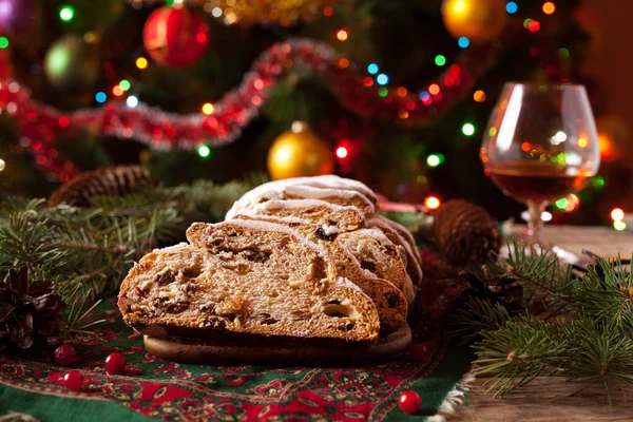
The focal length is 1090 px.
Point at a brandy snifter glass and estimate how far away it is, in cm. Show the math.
Position in the image: (541, 146)
Edges: (531, 241), (548, 87)
Size in the image = √((548 − 531)² + (241 − 87)²) = 155 px
Actual size ≈ 10.7 cm
Distance from the camera = focal length × actual size ÷ size in the image = 1090 × 10.7 ÷ 155 = 75.2 cm
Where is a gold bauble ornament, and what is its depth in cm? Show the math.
Position in the image: (300, 154)
Edges: (268, 156), (331, 152)
Size in the image = √((331 − 268)² + (156 − 152)²) = 63 px
Actual size ≈ 6.5 cm
Distance from the camera = focal length × actual size ÷ size in the image = 1090 × 6.5 ÷ 63 = 112.5 cm
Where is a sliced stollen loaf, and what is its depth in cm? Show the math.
Position in the image: (247, 291)
Edges: (125, 281), (371, 302)
Size in the image = √((371 − 125)² + (302 − 281)²) = 247 px
Actual size ≈ 13.9 cm
Distance from the camera = focal length × actual size ÷ size in the image = 1090 × 13.9 ÷ 247 = 61.3 cm
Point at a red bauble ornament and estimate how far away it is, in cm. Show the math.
Position in the image: (175, 37)
Edges: (144, 29), (208, 44)
Size in the image = √((208 − 144)² + (44 − 29)²) = 66 px
Actual size ≈ 6.6 cm
Distance from the camera = focal length × actual size ÷ size in the image = 1090 × 6.6 ÷ 66 = 109.0 cm
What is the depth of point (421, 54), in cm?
120.0
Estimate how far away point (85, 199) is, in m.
0.841
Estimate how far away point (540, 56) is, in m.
1.251
